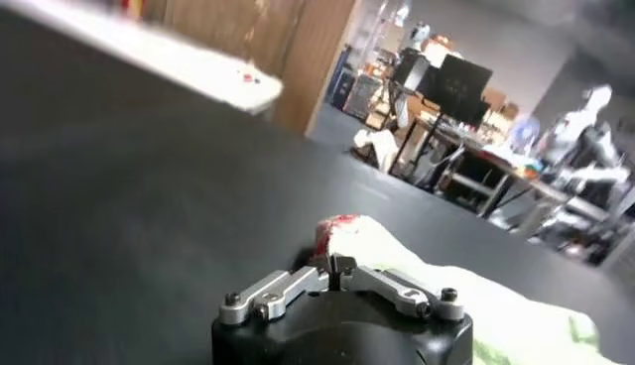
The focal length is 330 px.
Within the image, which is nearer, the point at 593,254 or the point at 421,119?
the point at 593,254

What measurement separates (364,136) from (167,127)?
3670 millimetres

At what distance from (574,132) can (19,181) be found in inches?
122.80

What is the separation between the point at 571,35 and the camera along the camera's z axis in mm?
6021

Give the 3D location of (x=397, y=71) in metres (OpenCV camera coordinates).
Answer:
(0.736, -1.031, 3.012)

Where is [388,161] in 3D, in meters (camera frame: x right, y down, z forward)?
(0.713, -0.224, 3.303)

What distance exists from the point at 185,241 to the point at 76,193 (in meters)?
0.084

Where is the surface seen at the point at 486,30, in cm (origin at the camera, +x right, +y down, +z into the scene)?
(330.8, -299.8, 633.4)

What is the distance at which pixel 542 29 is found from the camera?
6098 millimetres

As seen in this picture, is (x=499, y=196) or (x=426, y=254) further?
(x=499, y=196)

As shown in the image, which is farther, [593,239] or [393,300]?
[593,239]

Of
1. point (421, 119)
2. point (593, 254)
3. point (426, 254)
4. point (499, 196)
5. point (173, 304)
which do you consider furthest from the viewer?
point (421, 119)

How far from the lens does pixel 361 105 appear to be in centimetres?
635.9

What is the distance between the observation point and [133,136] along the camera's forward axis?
345mm

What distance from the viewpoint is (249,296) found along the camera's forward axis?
0.550 ft

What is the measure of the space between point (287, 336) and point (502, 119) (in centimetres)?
729.9

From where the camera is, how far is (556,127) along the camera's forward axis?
2.549m

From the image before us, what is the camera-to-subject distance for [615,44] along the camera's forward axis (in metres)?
5.935

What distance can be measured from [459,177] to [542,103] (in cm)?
419.6

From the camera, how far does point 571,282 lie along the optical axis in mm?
518

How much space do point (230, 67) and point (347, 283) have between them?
755mm

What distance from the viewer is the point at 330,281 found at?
0.221 metres

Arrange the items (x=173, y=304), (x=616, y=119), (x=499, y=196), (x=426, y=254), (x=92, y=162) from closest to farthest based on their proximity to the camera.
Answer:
(x=173, y=304) → (x=92, y=162) → (x=426, y=254) → (x=499, y=196) → (x=616, y=119)
